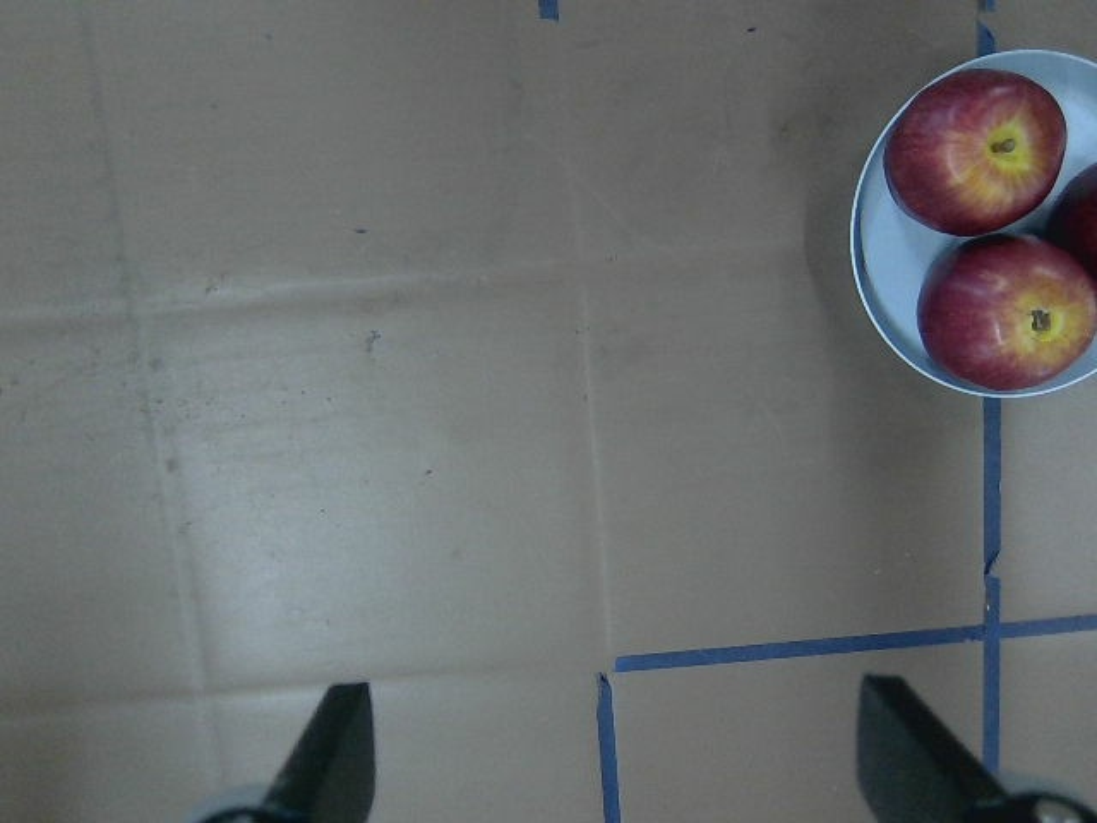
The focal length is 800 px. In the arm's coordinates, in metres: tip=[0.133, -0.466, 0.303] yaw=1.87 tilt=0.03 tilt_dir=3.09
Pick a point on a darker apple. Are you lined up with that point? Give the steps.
Darker apple: at (972, 155)
Spot straight below the gripper: (573, 472)
Error right in the image ≈ 0.188 m
Error up in the image ≈ 0.157 m
Image right, in the arm's axes = (cos(yaw), sin(yaw)) = (cos(1.87), sin(1.87)) = (-0.295, 0.956)
Image up, in the arm's axes = (-sin(yaw), cos(yaw)) = (-0.956, -0.295)
Move = error right × image right + error up × image up = 0.188 × (-0.295, 0.956) + 0.157 × (-0.956, -0.295) = (-0.206, 0.133) m
Goal = tip + move = (0.133, -0.466) + (-0.206, 0.133) = (-0.073, -0.333) m
Distance to move = √((-0.206)² + 0.133²) = 0.245 m
Lined up (within 0.02 m)? 0.245 ≥ 0.02, so no
